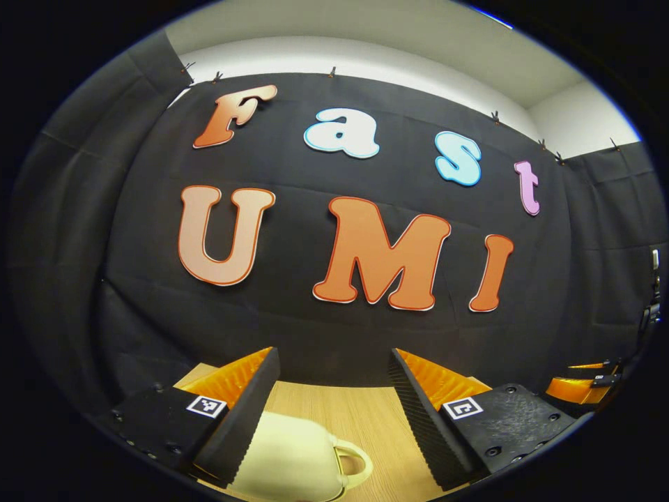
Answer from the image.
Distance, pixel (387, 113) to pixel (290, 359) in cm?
104.0 cm
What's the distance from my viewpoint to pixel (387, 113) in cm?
67.6 cm
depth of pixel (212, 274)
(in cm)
59.8 cm
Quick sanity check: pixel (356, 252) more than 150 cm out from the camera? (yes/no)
no
